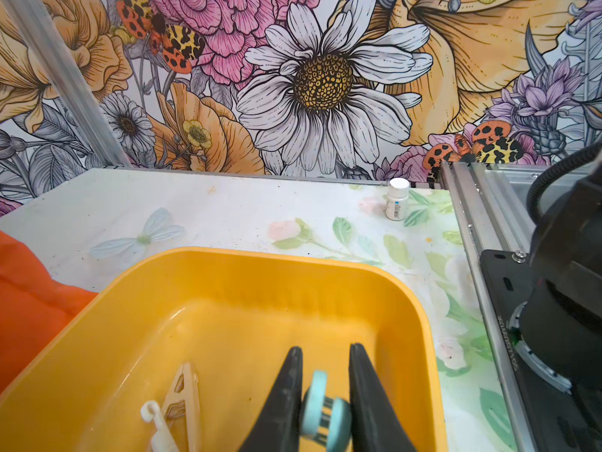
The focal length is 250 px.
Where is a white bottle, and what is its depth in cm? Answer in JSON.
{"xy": [397, 198], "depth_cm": 33.0}
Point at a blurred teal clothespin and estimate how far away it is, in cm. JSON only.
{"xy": [326, 407], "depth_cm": 7.0}
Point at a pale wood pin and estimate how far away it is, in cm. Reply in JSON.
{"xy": [183, 390], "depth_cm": 18.7}
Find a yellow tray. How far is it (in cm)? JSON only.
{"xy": [267, 260], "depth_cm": 21.9}
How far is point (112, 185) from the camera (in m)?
0.468
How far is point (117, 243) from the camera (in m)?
0.347
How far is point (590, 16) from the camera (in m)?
0.312
